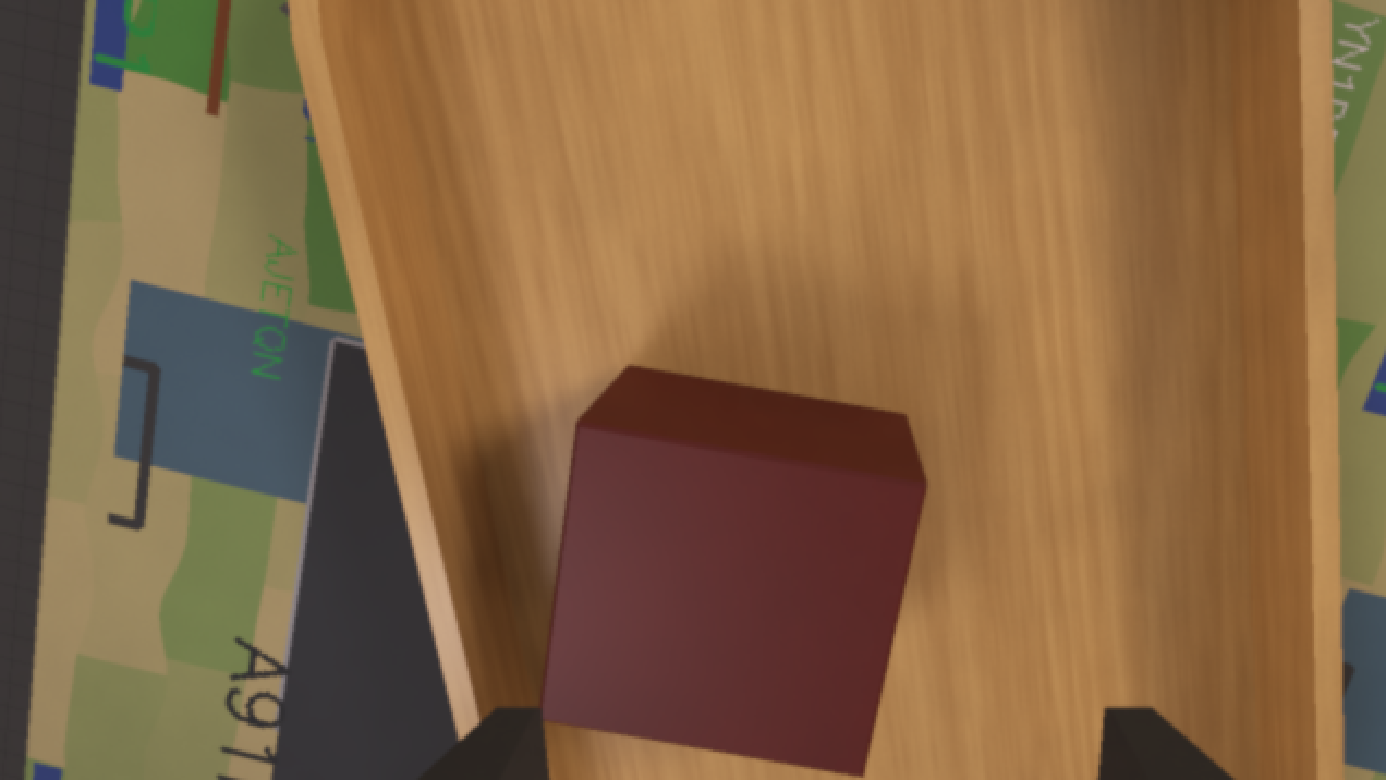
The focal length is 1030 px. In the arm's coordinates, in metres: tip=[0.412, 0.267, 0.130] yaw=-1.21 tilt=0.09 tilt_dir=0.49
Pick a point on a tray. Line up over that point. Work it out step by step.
Tray: at (890, 234)
Spot straight below the gripper: (822, 519)
Offset right in the image ≈ 0.015 m
Offset up in the image ≈ 0.049 m
Image right, in the arm's axes = (cos(yaw), sin(yaw)) = (cos(-1.21), sin(-1.21)) = (0.353, -0.936)
Image up, in the arm's axes = (-sin(yaw), cos(yaw)) = (0.936, 0.353)
Move = offset right * image right + offset up * image up = 0.015 * (0.353, -0.936) + 0.049 * (0.936, 0.353) = (0.051, 0.003) m
Goal = tip + move = (0.412, 0.267) + (0.051, 0.003) = (0.463, 0.270) m
Distance to move = sqrt(0.051^2 + 0.003^2) = 0.051 m
Lined up before moving (within 0.02 m)? 0.051 >= 0.02, so no
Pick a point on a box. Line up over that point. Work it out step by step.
Box: at (731, 569)
Spot straight below the gripper: (822, 519)
Offset right in the image ≈ -0.017 m
Offset up in the image ≈ -0.009 m
Image right, in the arm's axes = (cos(yaw), sin(yaw)) = (cos(-1.21), sin(-1.21)) = (0.353, -0.936)
Image up, in the arm's axes = (-sin(yaw), cos(yaw)) = (0.936, 0.353)
Move = offset right * image right + offset up * image up = -0.017 * (0.353, -0.936) + (-0.009) * (0.936, 0.353) = (-0.014, 0.013) m
Goal = tip + move = (0.412, 0.267) + (-0.014, 0.013) = (0.398, 0.280) m
Distance to move = sqrt((-0.014)^2 + 0.013^2) = 0.019 m
Lined up before moving (within 0.02 m)? 0.019 < 0.02, so yes
